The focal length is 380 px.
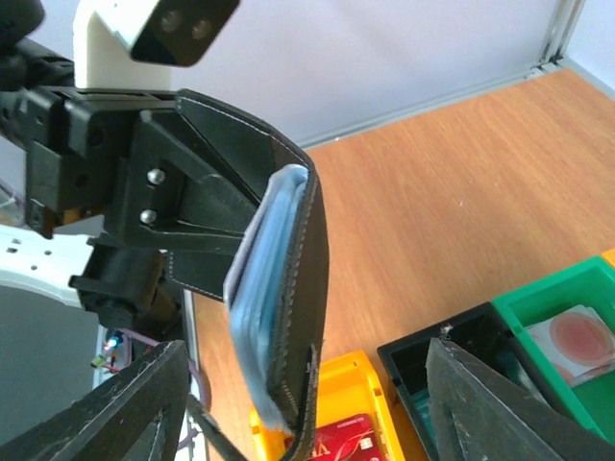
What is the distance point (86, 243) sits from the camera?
1.251 ft

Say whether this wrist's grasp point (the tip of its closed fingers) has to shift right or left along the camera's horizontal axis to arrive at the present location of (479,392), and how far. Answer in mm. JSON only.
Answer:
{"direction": "right", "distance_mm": 31}

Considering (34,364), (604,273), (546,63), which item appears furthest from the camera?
(546,63)

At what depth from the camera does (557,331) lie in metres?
0.37

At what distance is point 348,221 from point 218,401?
28.6 cm

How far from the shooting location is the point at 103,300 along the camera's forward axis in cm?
37.6

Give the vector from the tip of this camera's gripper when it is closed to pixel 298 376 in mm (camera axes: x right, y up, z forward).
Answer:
(-2, -7, 7)

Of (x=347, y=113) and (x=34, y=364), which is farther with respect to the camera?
(x=347, y=113)

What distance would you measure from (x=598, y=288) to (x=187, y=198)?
15.81 inches

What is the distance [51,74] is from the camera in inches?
7.13

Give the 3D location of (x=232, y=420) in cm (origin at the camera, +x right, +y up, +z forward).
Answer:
(-8.0, -21.2, 41.3)

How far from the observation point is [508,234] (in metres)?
0.48

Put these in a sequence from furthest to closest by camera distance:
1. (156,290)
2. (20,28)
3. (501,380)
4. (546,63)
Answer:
(546,63), (156,290), (20,28), (501,380)

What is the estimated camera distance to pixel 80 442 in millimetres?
54

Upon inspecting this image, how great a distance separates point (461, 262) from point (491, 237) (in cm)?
5.6

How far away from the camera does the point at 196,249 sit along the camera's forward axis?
0.18 metres

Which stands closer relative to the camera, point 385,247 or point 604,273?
point 604,273

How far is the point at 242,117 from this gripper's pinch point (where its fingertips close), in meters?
0.10

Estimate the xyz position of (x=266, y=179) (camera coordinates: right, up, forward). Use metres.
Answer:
(-0.016, 0.020, 0.156)

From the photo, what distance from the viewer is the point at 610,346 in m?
0.36

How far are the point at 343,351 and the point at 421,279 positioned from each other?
0.13 meters

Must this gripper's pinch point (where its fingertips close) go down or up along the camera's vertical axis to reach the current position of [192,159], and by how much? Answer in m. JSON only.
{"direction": "up", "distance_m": 0.062}

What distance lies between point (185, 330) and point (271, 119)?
15.31 inches

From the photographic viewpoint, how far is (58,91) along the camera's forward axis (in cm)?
14.4

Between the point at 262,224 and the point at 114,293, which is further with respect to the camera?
the point at 114,293

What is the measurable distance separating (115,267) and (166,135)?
0.887 feet

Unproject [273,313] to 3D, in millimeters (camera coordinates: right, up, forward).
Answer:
(-8, -22, 97)
